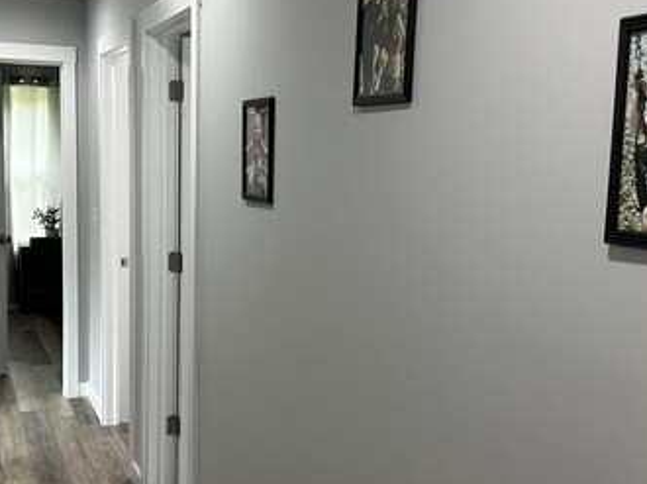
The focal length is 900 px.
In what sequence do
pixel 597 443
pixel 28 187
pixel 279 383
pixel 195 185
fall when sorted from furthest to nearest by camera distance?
pixel 28 187 → pixel 195 185 → pixel 279 383 → pixel 597 443

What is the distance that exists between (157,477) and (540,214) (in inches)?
113

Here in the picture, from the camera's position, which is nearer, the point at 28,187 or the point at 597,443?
the point at 597,443

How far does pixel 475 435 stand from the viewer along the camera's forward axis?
4.93 feet

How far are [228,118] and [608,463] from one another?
5.62 ft

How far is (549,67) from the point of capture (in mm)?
1315

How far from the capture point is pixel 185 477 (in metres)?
3.85

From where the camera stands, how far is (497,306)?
56.5 inches

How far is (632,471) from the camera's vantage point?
1180 mm

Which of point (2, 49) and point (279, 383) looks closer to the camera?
point (279, 383)

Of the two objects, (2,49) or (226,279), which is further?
(2,49)

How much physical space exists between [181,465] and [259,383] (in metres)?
1.54

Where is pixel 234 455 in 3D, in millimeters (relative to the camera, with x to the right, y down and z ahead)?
(-269, 642, 2678)

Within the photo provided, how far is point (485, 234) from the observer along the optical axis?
4.79 ft

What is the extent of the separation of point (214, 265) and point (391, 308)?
116 cm

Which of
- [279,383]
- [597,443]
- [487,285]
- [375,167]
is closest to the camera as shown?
[597,443]

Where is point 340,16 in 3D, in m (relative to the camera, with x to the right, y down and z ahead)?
(0.03, -0.48, 1.94)

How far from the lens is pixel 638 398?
45.9 inches

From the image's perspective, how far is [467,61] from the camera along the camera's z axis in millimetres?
1505

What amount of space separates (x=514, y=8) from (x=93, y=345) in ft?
13.9

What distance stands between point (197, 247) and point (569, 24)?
1.87 m

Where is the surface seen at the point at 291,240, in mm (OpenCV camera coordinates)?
(-82, -5, 2226)

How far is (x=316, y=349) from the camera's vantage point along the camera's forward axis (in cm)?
210
